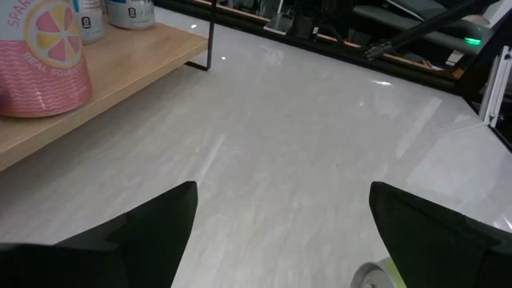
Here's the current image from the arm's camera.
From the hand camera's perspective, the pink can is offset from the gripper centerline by 4.0 centimeters up.
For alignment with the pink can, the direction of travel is left.
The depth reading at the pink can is 16.0 centimeters.
